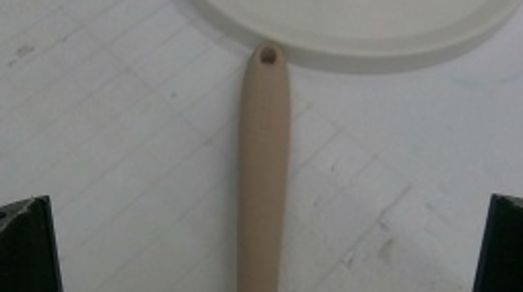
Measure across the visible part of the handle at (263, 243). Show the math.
True span ~ 1.6 cm
Edge pixels: (237, 242), (280, 244)
Span in the image = sqrt((280 - 237)**2 + (244 - 242)**2) = 43 px
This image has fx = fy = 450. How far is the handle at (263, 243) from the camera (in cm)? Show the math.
Depth = focal length * true span / span in the image = 450 * 1.6 / 43 = 16.7 cm
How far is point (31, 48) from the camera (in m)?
0.225
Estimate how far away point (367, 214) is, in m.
0.188
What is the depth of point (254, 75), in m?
0.207
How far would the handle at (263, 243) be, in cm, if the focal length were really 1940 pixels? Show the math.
Depth = focal length * true span / span in the image = 1940 * 1.6 / 43 = 72.2 cm
